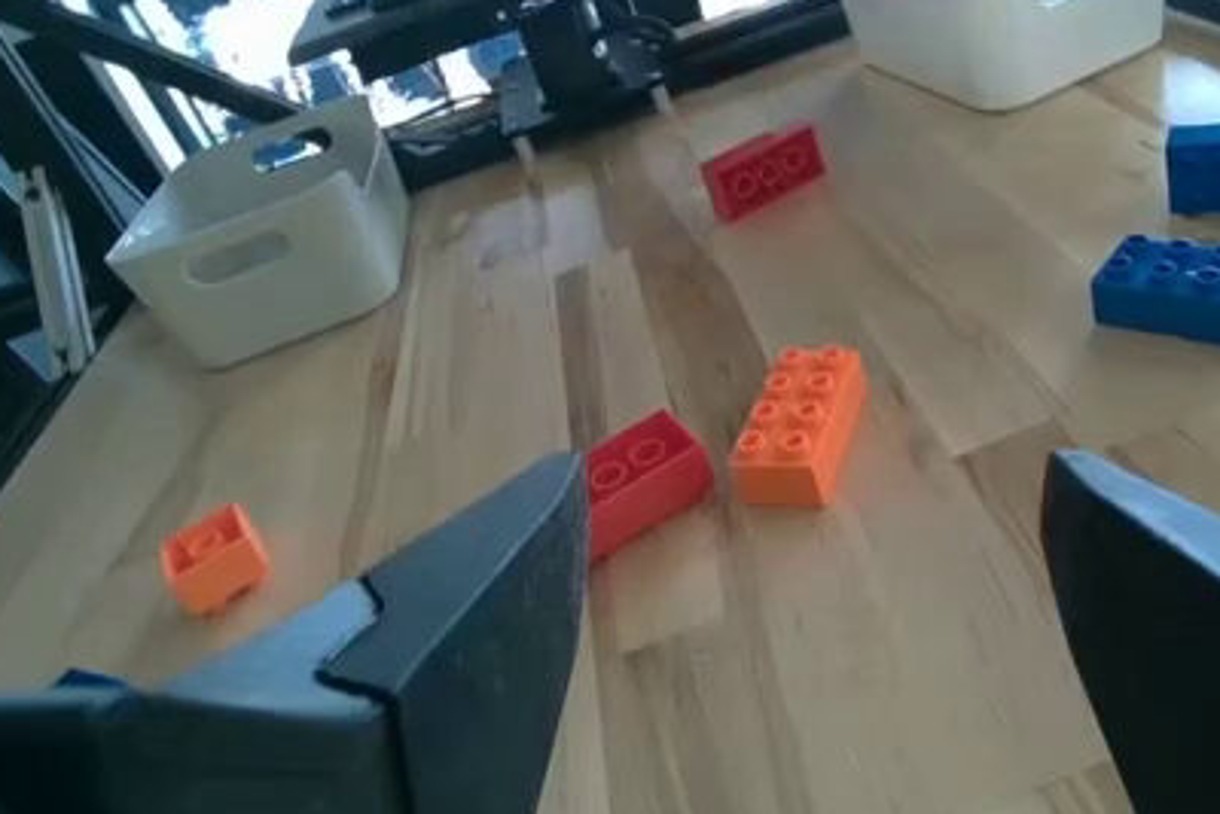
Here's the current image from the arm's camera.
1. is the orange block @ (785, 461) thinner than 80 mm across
yes
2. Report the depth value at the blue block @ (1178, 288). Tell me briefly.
Somewhere near 347 mm.
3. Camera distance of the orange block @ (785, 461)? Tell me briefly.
Around 333 mm.
